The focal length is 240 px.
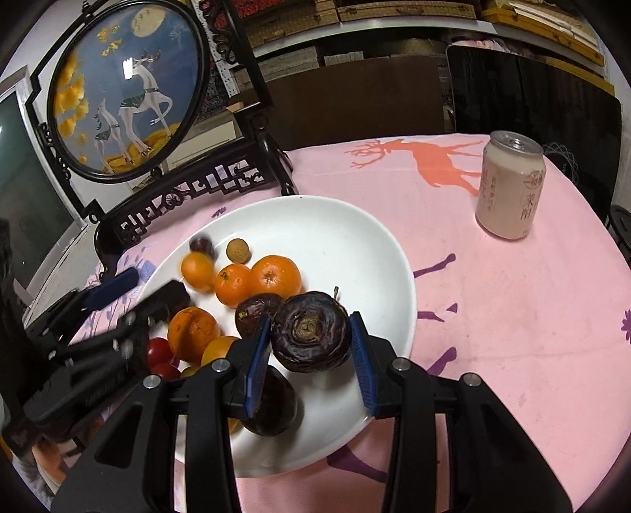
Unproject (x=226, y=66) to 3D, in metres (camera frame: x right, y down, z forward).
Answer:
(-0.386, -0.855, 0.785)

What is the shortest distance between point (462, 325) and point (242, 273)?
0.567ft

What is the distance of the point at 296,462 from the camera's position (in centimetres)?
8.6

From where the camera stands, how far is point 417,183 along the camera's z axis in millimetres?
269

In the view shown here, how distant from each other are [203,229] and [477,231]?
0.962 feet

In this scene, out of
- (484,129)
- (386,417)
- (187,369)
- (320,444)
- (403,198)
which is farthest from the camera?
(484,129)

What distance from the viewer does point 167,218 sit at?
397 millimetres

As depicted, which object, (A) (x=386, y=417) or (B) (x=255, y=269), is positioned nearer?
(A) (x=386, y=417)

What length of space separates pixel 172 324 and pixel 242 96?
1.058 m

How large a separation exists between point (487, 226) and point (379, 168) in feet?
0.574

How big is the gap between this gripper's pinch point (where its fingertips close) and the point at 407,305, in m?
0.056

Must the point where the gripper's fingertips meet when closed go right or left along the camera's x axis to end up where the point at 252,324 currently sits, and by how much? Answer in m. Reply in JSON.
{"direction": "left", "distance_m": 0.039}

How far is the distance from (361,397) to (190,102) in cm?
37.1

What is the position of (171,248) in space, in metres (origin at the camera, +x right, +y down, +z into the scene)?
(-0.211, -0.015, 0.320)

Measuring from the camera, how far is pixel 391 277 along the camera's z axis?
160 mm

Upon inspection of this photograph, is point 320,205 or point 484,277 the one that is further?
point 320,205

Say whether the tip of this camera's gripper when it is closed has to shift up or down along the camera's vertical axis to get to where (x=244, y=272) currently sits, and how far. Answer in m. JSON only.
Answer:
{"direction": "up", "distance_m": 0.025}

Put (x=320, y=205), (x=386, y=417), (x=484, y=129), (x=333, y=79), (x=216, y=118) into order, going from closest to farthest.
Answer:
(x=386, y=417) < (x=320, y=205) < (x=484, y=129) < (x=333, y=79) < (x=216, y=118)

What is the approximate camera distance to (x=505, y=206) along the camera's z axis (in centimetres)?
15.6

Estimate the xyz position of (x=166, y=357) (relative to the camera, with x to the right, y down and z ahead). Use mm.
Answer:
(-119, 81, 159)

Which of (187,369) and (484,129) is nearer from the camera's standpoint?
(187,369)

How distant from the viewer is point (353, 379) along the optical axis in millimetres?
132

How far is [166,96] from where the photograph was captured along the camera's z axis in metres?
0.232

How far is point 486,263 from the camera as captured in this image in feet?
0.550

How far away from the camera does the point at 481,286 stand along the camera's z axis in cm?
15.6

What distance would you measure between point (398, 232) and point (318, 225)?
7.8cm

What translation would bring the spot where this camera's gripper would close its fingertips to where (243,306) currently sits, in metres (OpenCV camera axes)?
(-0.046, -0.005, 0.022)
